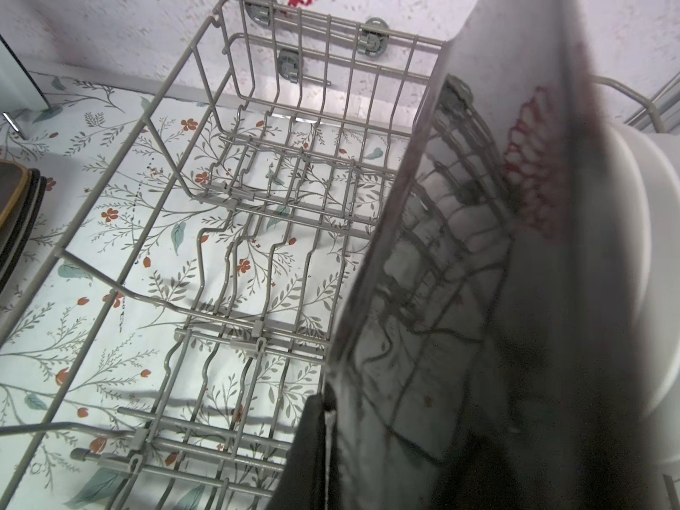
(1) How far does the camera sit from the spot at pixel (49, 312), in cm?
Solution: About 23.5 centimeters.
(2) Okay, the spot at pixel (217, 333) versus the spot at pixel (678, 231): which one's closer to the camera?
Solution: The spot at pixel (678, 231) is closer to the camera.
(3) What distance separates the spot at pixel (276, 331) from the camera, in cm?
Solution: Its depth is about 24.2 centimeters.
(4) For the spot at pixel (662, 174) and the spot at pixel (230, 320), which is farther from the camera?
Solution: The more distant is the spot at pixel (230, 320).
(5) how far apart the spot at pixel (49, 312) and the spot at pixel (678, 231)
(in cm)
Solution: Best guess: 39.0 centimeters.
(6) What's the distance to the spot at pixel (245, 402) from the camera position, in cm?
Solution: Maybe 21.4 centimeters.
